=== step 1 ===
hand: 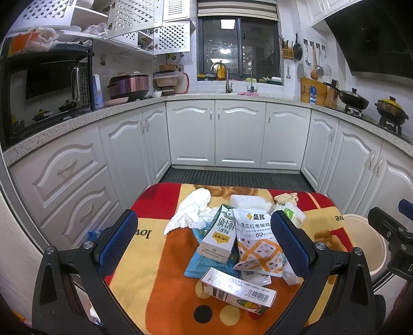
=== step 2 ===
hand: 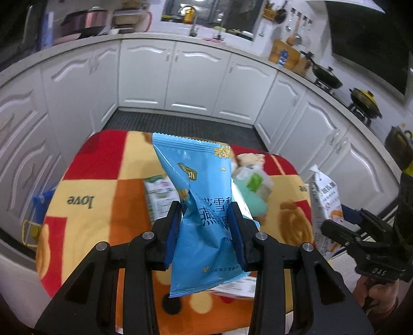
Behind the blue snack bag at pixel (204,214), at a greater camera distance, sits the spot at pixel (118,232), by 98 millimeters.
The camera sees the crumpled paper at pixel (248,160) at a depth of 337 millimeters.
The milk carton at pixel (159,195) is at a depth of 222 millimeters.
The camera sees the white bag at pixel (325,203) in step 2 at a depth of 138 millimeters.
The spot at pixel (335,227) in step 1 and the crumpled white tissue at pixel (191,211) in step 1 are 367 millimeters apart.
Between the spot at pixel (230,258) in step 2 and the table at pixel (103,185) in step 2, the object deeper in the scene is the table at pixel (103,185) in step 2.
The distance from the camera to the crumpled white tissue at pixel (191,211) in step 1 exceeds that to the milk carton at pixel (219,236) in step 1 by 105 millimeters.
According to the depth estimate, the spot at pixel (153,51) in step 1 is 1273 millimeters from the camera.
